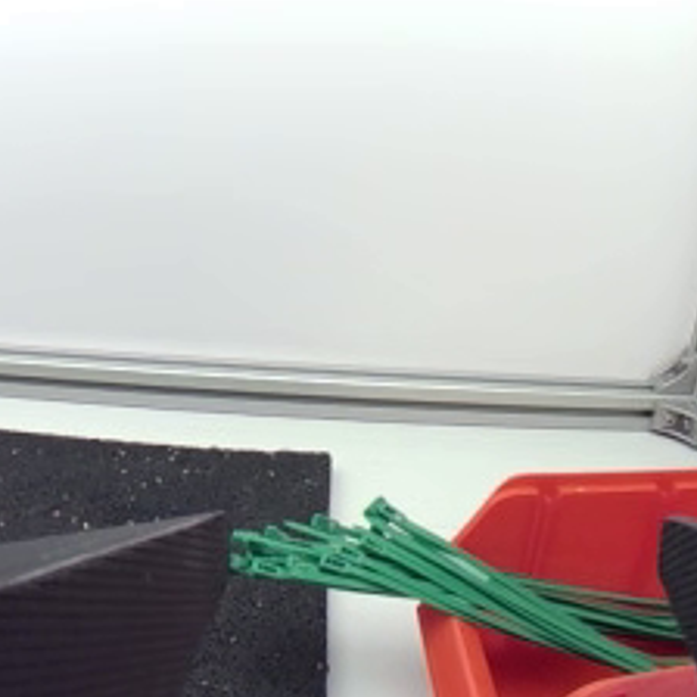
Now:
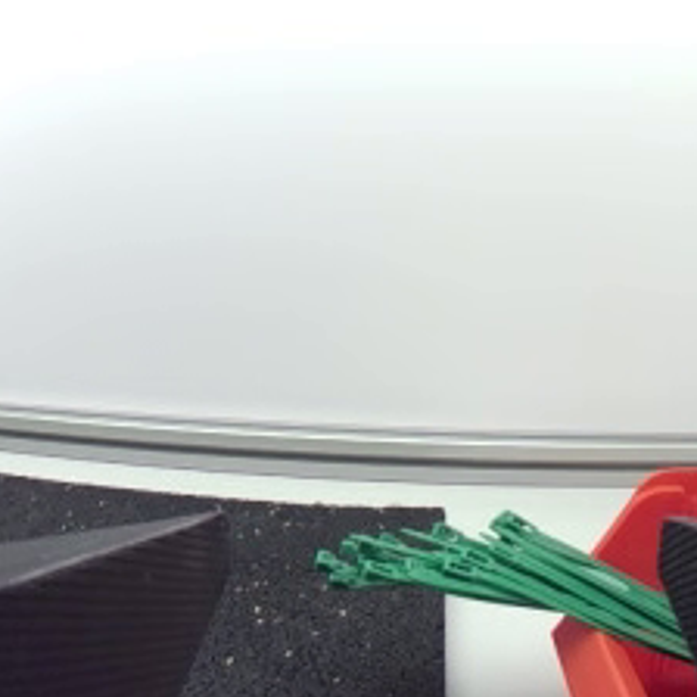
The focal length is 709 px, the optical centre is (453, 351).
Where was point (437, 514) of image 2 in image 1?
[323, 462]
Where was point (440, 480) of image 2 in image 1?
[327, 417]
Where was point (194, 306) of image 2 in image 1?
[95, 245]
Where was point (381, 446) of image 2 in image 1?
[273, 384]
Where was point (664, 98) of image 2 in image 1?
[570, 55]
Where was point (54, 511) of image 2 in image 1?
out of view
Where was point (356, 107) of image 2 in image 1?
[257, 52]
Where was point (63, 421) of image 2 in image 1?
out of view
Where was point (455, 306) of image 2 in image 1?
[348, 250]
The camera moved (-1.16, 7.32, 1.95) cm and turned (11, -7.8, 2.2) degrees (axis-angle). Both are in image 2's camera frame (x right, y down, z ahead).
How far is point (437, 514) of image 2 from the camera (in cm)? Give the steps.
In image 1: (323, 462)
Lens distortion: small
Corrected for the turn = (323, 462) rotated by (-11, 7.8, -2.2) degrees = (424, 608)
Disparity in y = 608 - 514 = 94 px
Pixels from centre = 608 - 351 = 257 px
Depth = (focal length × move down - pixels from centre × move ahead) / disparity = (709 × 7.32 - 257 × 1.95) / 94 = (5189.88 - 501.15) / 94 = 4688.73 / 94 = 49.9 cm
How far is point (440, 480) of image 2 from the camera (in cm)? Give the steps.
In image 1: (327, 417)
Lens distortion: small
Corrected for the turn = (327, 417) rotated by (-11, 7.8, -2.2) degrees = (428, 560)
Disparity in y = 560 - 480 = 80 px
Pixels from centre = 560 - 351 = 209 px
Depth = (focal length × move down - pixels from centre × move ahead) / disparity = (709 × 7.32 - 209 × 1.95) / 80 = (5189.88 - 407.55) / 80 = 4782.33 / 80 = 59.8 cm
